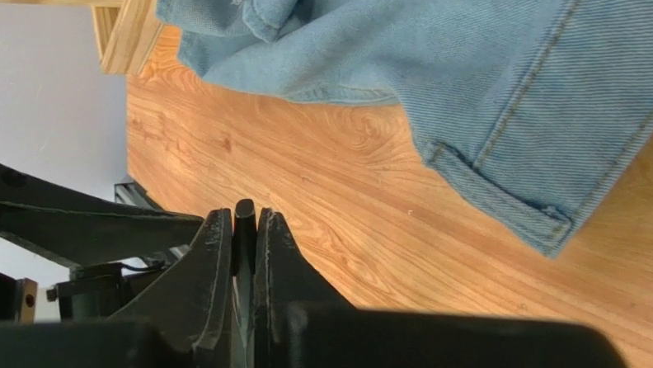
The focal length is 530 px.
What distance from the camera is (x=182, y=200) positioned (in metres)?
0.60

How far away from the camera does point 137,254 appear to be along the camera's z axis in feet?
0.74

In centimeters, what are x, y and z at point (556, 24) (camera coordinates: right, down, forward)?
(7.7, -5.5, 19.3)

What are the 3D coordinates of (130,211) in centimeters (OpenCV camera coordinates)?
(-7.9, 1.1, 20.5)

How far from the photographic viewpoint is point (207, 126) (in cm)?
53.0

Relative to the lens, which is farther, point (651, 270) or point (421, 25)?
point (421, 25)

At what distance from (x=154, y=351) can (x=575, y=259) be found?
0.23 metres

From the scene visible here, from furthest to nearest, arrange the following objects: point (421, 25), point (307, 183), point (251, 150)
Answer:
point (251, 150) → point (307, 183) → point (421, 25)

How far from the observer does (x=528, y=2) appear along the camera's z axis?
21.0 cm

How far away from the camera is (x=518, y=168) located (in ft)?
0.67

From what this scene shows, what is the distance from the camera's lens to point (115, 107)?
0.81m

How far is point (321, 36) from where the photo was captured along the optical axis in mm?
293

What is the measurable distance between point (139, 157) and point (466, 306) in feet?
1.87

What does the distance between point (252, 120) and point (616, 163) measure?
0.31 meters

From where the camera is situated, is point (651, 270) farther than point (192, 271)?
Yes

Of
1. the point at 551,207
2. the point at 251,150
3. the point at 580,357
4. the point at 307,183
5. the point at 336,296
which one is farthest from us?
the point at 251,150

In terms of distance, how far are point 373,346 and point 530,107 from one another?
0.18 metres

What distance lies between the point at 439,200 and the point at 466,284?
1.75 inches

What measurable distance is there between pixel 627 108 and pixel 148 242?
0.597 ft

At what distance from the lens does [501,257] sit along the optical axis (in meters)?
0.27

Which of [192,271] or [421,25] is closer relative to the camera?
[192,271]

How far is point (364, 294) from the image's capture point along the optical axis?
13.86 inches

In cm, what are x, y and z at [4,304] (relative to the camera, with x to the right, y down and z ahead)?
(-13.1, 5.0, 20.1)
